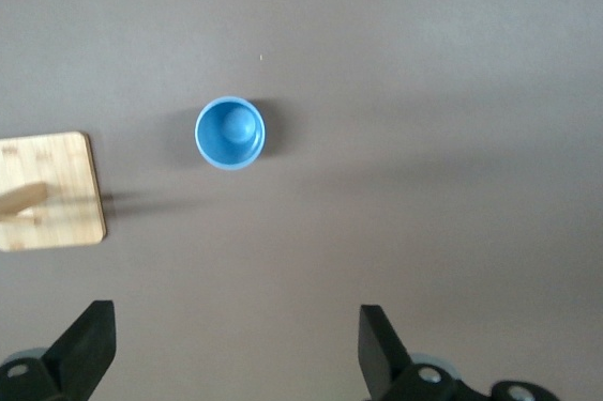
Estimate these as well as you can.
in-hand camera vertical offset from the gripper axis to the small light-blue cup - Up: 0.087 metres.
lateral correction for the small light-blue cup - Left.
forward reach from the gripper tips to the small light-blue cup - 0.403 metres.
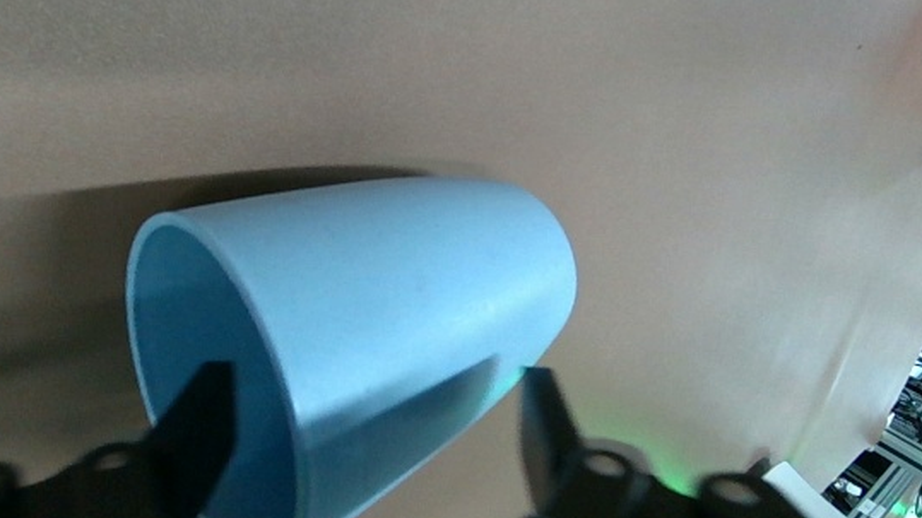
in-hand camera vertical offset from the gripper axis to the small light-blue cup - Up: 0.039 metres.
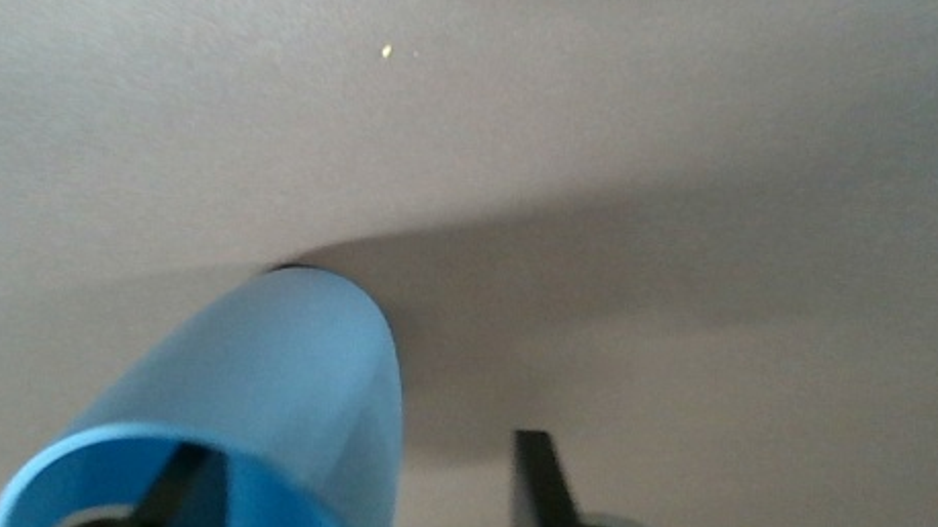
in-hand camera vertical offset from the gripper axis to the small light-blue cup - Up: 0.025 metres.
